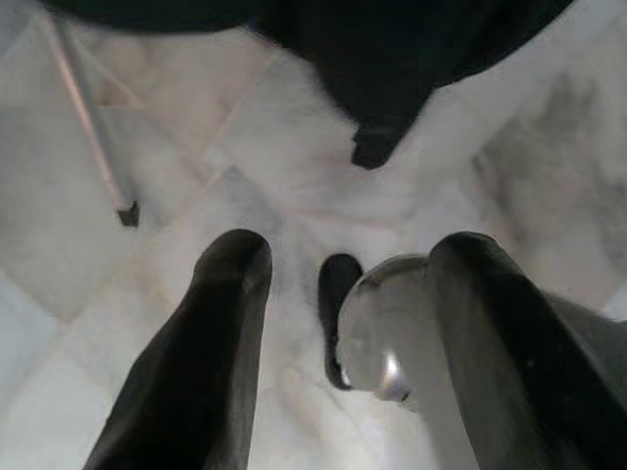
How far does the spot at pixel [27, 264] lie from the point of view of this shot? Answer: The depth is 60.1 centimeters.
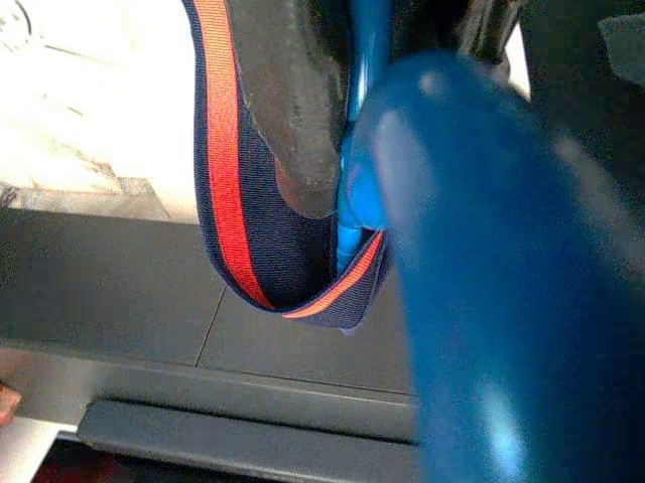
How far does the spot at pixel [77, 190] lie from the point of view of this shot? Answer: The depth is 113.1 centimeters.
